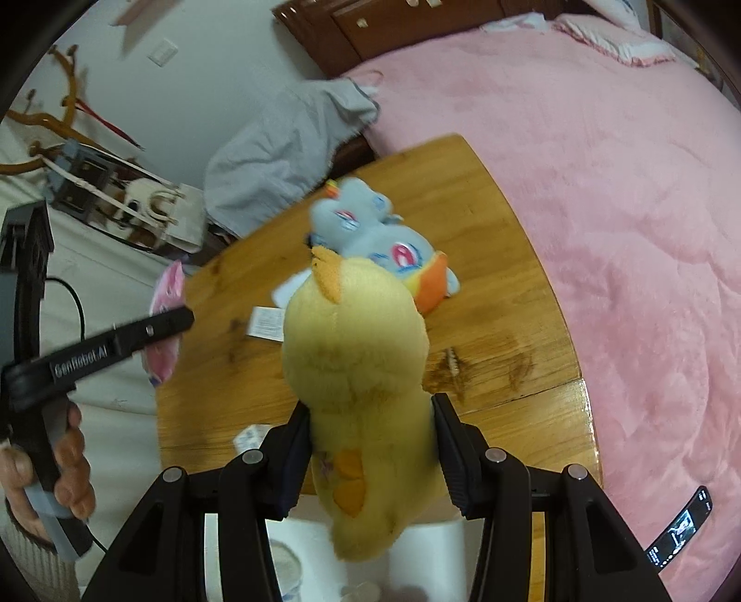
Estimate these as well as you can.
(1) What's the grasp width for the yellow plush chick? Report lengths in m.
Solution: 0.044
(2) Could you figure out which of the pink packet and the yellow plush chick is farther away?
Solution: pink packet
